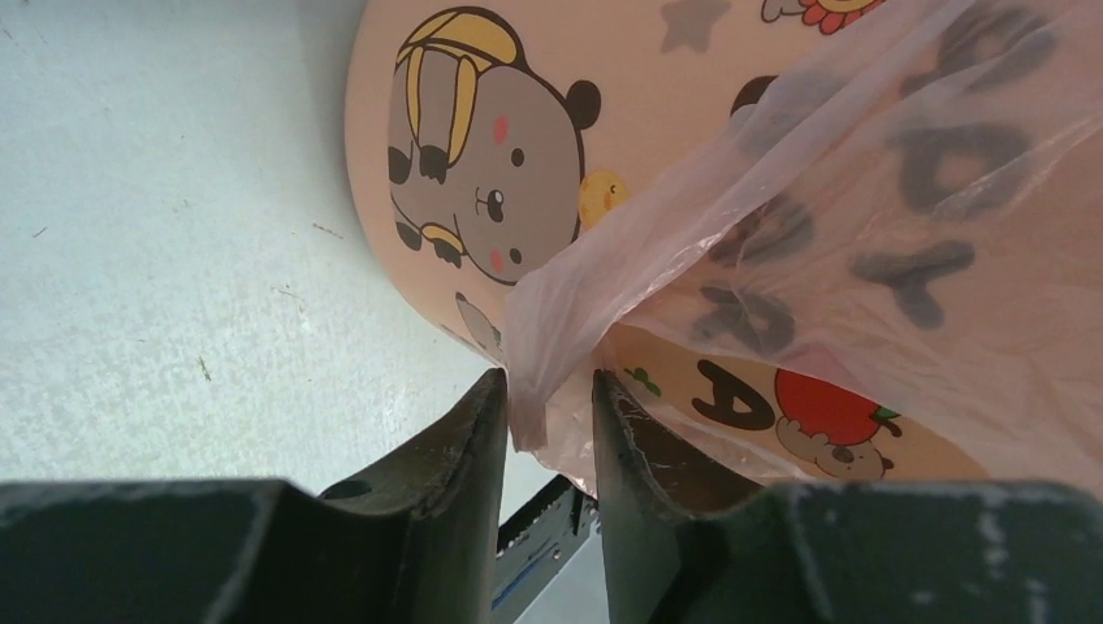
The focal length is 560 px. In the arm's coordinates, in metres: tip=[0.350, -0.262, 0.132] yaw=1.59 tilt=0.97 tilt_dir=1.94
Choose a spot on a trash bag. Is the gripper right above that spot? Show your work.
Trash bag: at (834, 195)
Where the gripper would land: (290, 257)
Error right in the picture ≈ 0.011 m
Error up in the picture ≈ 0.062 m
Picture right, in the arm's axes = (cos(yaw), sin(yaw)) = (cos(1.59), sin(1.59)) = (-0.019, 1.000)
Picture up, in the arm's axes = (-sin(yaw), cos(yaw)) = (-1.000, -0.019)
Move = error right × picture right + error up × picture up = 0.011 × (-0.019, 1.000) + 0.062 × (-1.000, -0.019) = (-0.062, 0.010) m
Target = tip + move = (0.350, -0.262) + (-0.062, 0.010) = (0.288, -0.252) m
Length of the move = √((-0.062)² + 0.010²) = 0.063 m
Lined up (within 0.02 m)? 0.063 ≥ 0.02, so no
